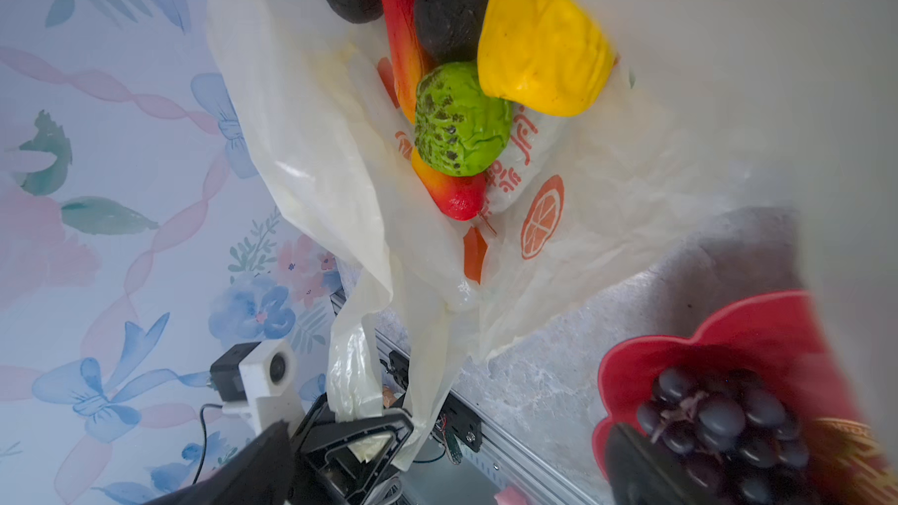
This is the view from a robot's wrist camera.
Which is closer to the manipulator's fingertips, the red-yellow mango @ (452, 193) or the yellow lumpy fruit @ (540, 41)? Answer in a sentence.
Considering the red-yellow mango @ (452, 193) and the yellow lumpy fruit @ (540, 41), the one nearest the gripper tips turns out to be the yellow lumpy fruit.
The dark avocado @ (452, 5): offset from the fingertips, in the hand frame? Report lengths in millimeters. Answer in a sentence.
The three-part move needed to put the fingertips on the dark avocado @ (452, 5) is 4mm right, 121mm up and 173mm forward.
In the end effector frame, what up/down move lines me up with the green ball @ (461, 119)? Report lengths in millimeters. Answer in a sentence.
Looking through the wrist camera, the vertical separation between the gripper's forward line and the green ball @ (461, 119) is 63mm up.
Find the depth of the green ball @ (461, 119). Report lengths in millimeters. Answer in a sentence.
The picture puts the green ball @ (461, 119) at a depth of 211mm.
